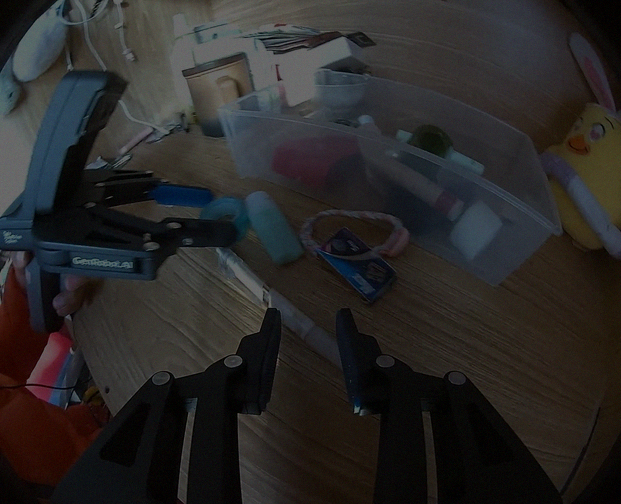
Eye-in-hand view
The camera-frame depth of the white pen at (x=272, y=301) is 14.4 cm.
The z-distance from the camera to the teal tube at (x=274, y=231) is 16.5 cm.
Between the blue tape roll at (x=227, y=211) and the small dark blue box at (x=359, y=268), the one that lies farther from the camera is the blue tape roll.
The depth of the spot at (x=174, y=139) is 32.7 cm.
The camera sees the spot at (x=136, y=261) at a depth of 9.7 cm.
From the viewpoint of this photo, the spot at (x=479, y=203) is 10.3 cm away.
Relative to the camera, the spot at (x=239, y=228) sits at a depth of 17.2 cm.
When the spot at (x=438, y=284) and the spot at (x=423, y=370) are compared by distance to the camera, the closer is the spot at (x=423, y=370).
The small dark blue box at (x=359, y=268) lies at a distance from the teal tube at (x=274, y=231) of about 6.4 cm.
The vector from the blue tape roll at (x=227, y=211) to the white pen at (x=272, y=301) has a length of 8.4 cm.
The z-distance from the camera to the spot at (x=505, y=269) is 11.7 cm.
